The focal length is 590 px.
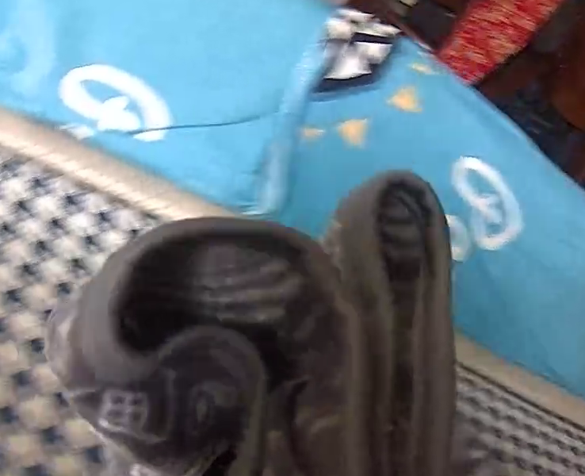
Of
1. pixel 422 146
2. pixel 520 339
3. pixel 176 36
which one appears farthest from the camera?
pixel 520 339

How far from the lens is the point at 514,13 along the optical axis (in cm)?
106.7

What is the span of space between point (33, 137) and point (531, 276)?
407 millimetres

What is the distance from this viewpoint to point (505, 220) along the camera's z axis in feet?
1.496

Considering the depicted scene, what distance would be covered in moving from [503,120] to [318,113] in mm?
156

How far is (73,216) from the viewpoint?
13.75 inches

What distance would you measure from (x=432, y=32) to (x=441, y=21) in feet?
0.116

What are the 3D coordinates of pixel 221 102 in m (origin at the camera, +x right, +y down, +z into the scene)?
(-0.048, -0.093, 0.396)

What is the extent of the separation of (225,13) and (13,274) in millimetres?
215

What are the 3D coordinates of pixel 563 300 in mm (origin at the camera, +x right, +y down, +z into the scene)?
(246, 51, 493)

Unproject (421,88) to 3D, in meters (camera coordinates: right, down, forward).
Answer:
(0.093, -0.112, 0.418)

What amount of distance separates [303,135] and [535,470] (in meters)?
0.326

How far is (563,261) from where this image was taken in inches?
18.80

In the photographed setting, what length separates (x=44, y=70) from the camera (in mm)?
369

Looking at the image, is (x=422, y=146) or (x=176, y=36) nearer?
(x=176, y=36)

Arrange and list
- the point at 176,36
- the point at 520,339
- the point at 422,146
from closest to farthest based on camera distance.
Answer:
the point at 176,36 < the point at 422,146 < the point at 520,339

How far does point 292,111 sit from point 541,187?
0.705 ft

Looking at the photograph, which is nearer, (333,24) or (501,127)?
(333,24)

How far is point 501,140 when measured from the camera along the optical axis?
0.442 metres

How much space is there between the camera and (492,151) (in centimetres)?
43.8

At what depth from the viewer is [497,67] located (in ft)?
3.629

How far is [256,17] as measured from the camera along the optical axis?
0.381 m

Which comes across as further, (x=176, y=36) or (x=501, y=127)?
(x=501, y=127)
